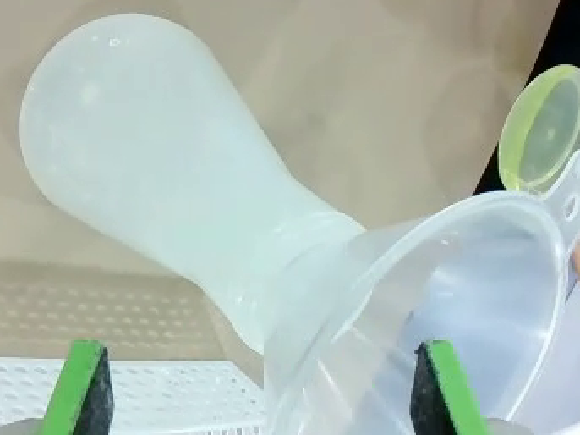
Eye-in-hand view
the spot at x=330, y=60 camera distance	35.3 centimetres
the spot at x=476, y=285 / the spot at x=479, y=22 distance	32.1 centimetres
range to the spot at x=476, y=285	14.9 centimetres
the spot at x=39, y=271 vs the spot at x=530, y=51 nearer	the spot at x=39, y=271
